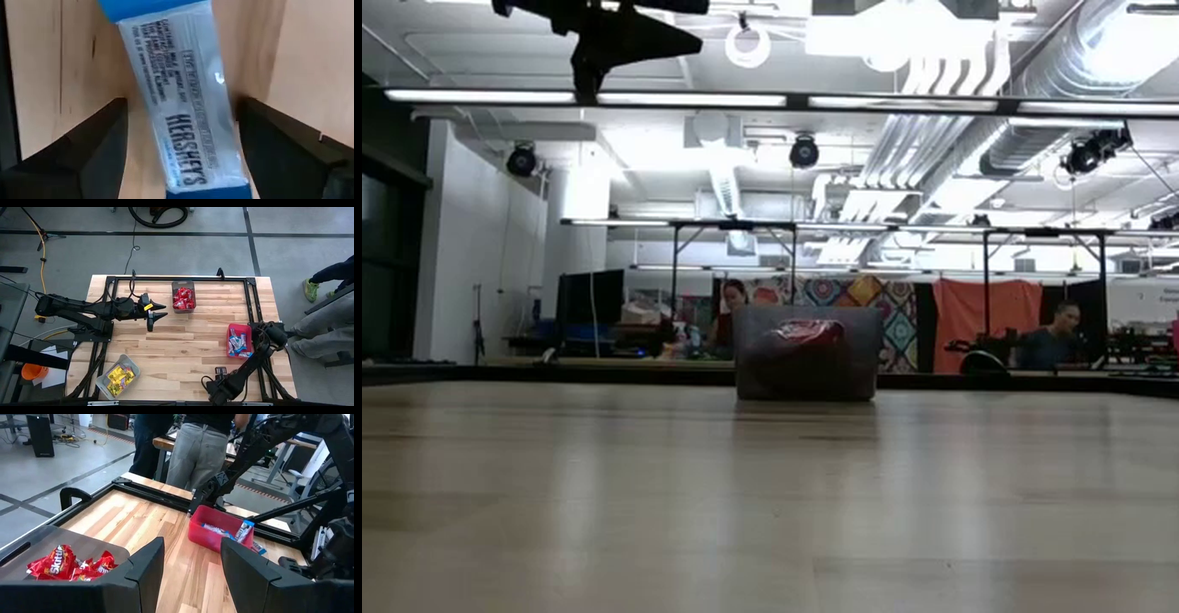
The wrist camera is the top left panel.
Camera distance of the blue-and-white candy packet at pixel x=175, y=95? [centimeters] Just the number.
9.8
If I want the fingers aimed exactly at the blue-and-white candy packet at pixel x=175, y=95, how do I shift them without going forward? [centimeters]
left: 0.5; up: 1.0
